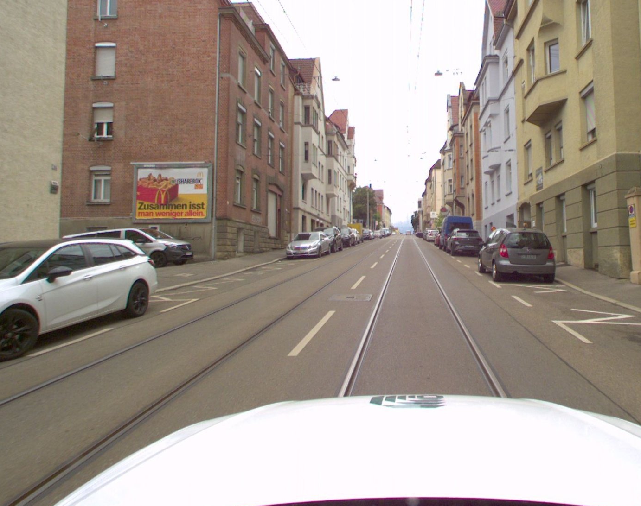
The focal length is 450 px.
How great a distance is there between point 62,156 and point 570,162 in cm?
1588

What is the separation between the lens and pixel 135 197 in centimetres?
2423

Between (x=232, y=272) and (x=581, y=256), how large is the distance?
12.8 m

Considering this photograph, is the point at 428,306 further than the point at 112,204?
No

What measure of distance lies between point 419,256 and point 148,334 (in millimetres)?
18361

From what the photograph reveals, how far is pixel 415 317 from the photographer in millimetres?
7592

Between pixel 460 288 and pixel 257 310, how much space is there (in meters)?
5.06

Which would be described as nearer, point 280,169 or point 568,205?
point 568,205

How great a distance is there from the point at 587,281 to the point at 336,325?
8329mm

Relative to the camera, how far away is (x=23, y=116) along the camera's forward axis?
464 inches

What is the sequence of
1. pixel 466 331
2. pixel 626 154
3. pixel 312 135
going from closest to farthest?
1. pixel 466 331
2. pixel 626 154
3. pixel 312 135

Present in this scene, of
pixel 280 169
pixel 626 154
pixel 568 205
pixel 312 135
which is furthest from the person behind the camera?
pixel 312 135

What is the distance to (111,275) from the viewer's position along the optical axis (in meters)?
8.29

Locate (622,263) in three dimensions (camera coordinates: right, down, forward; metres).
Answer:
(8.44, 0.33, 11.34)

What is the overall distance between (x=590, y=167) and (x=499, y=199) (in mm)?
14846

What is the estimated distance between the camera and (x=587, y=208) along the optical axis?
13405mm

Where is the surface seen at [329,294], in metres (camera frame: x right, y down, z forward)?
(0.29, 0.93, 10.67)

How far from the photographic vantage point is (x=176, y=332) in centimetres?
723

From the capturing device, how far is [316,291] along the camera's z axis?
1125cm

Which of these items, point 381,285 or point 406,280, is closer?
point 381,285

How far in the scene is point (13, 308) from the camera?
6.40 m

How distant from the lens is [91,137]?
79.3ft

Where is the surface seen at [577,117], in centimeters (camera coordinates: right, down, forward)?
(903, -470, 1423)
